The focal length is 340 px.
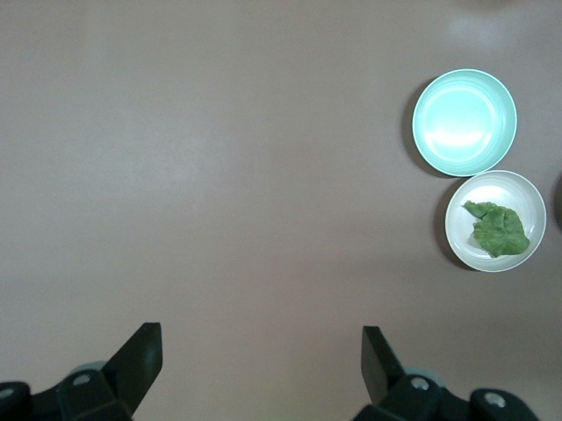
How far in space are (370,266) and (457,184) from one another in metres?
0.23

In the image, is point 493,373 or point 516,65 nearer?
point 516,65

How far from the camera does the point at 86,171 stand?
65.4 cm

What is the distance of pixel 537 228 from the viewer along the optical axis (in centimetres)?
65.5

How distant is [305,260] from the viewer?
0.68 metres

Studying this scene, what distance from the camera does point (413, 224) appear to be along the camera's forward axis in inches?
26.48

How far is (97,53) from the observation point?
635 millimetres

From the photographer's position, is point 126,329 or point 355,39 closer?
point 355,39

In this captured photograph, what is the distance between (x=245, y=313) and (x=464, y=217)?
47.2 centimetres

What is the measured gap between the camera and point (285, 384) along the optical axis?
0.70m

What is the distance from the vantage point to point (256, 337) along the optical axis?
2.256 feet

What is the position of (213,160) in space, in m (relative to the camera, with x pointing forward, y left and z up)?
(0.655, 0.135, 0.105)

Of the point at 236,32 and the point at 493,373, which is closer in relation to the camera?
the point at 236,32

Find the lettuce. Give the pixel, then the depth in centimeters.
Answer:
(499,229), 65.7 centimeters

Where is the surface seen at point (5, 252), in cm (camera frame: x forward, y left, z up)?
(66.5, 54.8, -7.5)

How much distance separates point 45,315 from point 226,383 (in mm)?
389

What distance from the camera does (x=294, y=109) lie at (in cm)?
64.9

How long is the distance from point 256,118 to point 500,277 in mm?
582
